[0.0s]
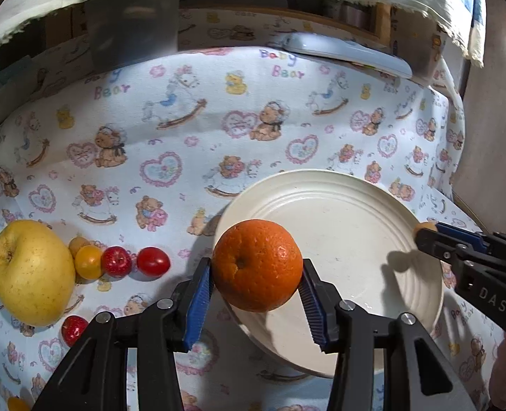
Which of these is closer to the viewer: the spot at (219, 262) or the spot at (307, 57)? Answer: The spot at (219, 262).
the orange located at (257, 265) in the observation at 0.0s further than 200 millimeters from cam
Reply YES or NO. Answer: NO.
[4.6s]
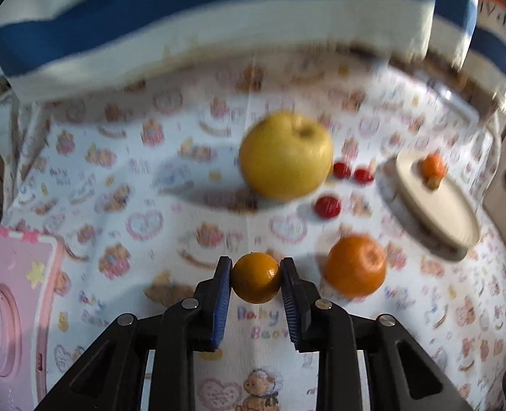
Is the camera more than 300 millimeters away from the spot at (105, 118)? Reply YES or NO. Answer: NO.
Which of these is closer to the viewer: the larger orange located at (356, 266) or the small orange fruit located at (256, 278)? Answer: The small orange fruit.
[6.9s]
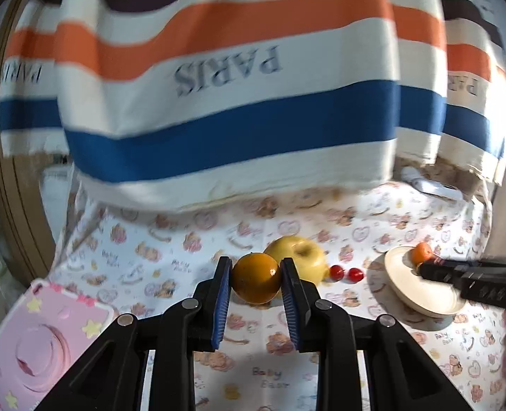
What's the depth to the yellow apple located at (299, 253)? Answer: 263 millimeters.
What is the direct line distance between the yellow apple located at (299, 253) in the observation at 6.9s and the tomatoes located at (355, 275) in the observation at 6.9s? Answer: 119 millimeters.
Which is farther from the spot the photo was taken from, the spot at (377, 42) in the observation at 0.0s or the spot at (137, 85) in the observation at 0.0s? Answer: The spot at (377, 42) in the observation at 0.0s.
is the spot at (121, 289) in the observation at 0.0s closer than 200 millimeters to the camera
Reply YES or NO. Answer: YES.
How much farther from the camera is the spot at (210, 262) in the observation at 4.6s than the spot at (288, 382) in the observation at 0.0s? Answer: 63 millimeters.
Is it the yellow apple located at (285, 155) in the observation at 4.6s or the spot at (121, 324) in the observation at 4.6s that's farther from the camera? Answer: The yellow apple located at (285, 155) in the observation at 4.6s.
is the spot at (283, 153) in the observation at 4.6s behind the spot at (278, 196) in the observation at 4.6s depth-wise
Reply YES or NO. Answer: NO.
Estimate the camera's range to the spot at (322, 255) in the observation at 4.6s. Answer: 178 millimeters.
